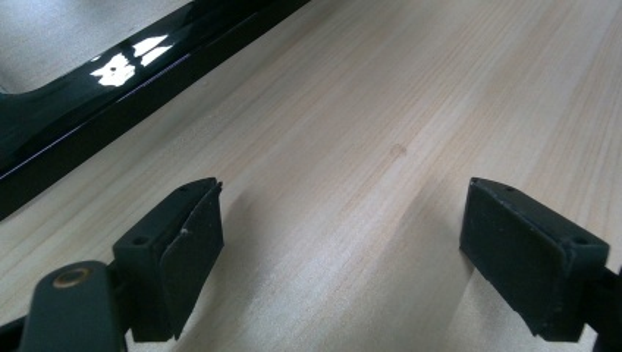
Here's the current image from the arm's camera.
Of the surface at [496, 69] and the surface at [537, 214], the one farther from the camera is the surface at [496, 69].
Looking through the camera, the surface at [342, 326] is about 9 centimeters away.
In terms of distance to the camera, between the surface at [53, 56] and the surface at [192, 172] the larger belongs to the surface at [53, 56].
The surface at [38, 113] has a depth from the camera of 11 centimeters.
The camera depth at the surface at [143, 275] is 6 centimeters.
